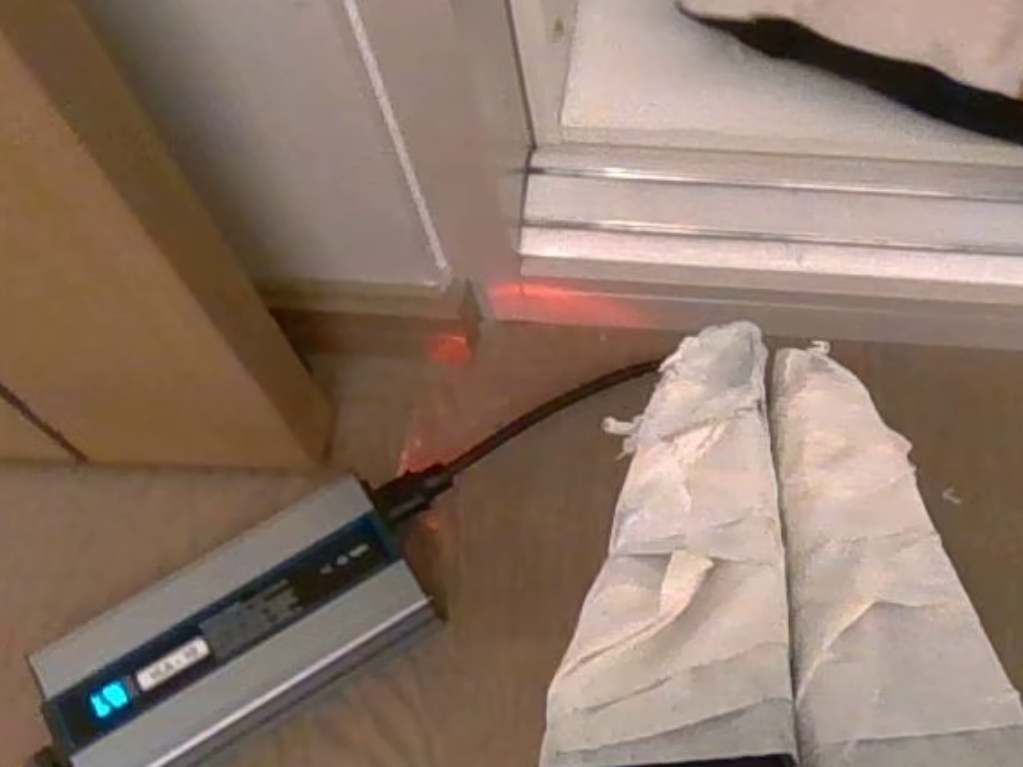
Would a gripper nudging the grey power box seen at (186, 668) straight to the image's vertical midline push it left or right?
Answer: right
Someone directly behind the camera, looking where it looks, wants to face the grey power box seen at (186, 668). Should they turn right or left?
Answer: left
